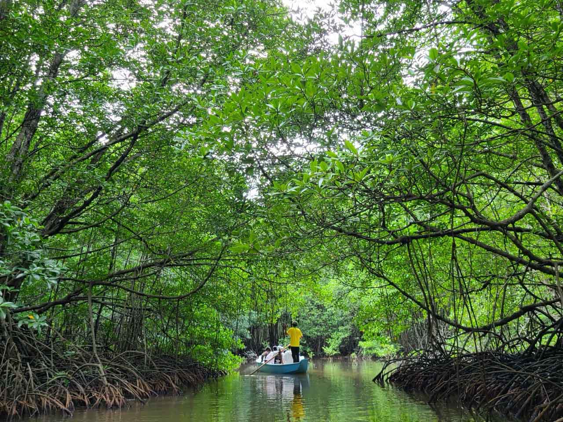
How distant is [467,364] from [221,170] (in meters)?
4.00

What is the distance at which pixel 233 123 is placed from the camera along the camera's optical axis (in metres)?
3.16

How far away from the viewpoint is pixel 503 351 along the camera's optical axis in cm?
517

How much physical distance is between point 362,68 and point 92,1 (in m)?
4.65

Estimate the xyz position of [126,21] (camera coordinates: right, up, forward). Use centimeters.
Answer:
(-208, 253, 558)

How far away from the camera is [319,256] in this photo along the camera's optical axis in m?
5.70

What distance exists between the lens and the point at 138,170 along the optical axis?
6156 millimetres

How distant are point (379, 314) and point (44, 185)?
17.9ft

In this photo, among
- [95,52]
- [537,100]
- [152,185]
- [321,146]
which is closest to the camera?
[537,100]

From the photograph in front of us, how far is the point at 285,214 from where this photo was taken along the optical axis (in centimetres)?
379

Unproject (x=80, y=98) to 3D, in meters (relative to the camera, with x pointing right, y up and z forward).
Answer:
(-2.45, 1.37, 5.09)

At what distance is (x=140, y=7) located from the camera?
19.1 feet

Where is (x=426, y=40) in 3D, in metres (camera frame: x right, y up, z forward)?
(1.61, 1.89, 4.63)

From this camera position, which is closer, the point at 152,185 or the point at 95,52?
the point at 95,52

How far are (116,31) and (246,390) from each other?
6037mm

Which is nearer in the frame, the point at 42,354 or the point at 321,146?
the point at 321,146

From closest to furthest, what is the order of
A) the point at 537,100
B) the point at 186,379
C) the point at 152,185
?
the point at 537,100
the point at 152,185
the point at 186,379

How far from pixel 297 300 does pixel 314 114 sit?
252 inches

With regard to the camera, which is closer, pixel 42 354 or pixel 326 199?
pixel 326 199

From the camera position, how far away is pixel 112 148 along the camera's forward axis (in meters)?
6.53

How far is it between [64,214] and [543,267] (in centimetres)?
591

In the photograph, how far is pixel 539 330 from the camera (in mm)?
5477

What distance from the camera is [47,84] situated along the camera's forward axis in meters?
4.46
